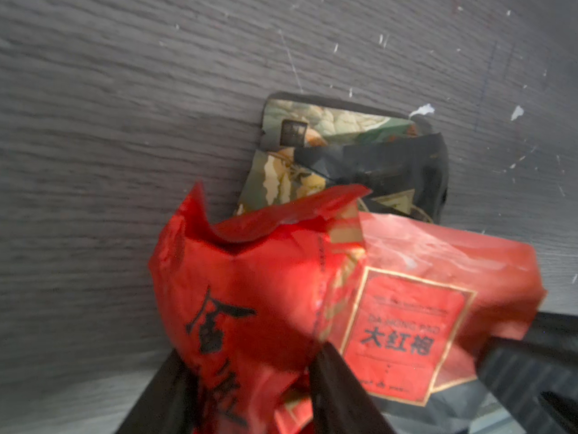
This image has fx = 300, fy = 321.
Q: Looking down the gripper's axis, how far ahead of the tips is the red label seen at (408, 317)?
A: 0.3 inches
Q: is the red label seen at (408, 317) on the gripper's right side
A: yes
